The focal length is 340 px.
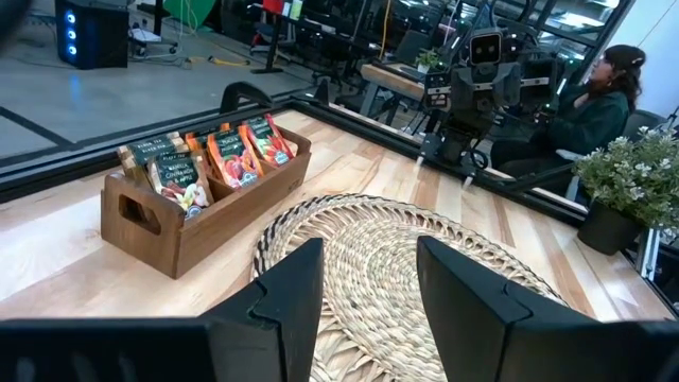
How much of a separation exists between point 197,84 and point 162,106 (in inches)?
30.30

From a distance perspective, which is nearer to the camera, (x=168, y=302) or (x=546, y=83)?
(x=168, y=302)

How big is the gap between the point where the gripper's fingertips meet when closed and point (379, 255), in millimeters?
288

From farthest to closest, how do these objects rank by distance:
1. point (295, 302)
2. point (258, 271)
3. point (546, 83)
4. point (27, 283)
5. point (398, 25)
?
1. point (398, 25)
2. point (546, 83)
3. point (258, 271)
4. point (27, 283)
5. point (295, 302)

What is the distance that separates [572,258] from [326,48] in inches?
163.13

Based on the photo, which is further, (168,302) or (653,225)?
(653,225)

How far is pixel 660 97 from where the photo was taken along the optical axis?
3.222 metres

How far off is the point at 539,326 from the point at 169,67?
3923 millimetres

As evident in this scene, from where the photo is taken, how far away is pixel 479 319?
68 millimetres

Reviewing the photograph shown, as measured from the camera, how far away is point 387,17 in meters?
3.497

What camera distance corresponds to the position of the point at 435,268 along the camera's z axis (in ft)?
0.291

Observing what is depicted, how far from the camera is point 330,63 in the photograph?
425.5 centimetres

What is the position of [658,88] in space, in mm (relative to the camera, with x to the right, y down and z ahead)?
(3000, -1006, 3222)

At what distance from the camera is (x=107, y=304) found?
0.781 feet

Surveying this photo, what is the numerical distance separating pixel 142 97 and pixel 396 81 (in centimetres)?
189.5

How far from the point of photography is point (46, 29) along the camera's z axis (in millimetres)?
3057

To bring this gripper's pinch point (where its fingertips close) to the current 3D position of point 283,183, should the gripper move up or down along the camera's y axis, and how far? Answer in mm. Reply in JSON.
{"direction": "up", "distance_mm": 34}

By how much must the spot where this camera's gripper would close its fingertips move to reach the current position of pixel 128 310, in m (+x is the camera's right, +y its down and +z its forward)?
(-0.159, 0.062, 0.129)

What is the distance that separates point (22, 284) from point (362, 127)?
64.6 cm

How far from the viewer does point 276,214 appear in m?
0.405

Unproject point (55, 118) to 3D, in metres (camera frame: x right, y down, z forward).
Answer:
(-1.615, -0.433, 1.920)

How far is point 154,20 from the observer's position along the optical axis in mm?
3730

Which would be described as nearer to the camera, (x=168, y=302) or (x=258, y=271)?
(x=168, y=302)

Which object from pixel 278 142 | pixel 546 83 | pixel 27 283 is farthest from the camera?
pixel 546 83

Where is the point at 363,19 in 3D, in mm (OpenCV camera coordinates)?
(231, -1851, 3613)

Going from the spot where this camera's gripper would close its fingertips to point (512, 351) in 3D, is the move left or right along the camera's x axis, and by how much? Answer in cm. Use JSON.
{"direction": "right", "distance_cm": 1.9}

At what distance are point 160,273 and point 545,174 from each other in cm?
71.5
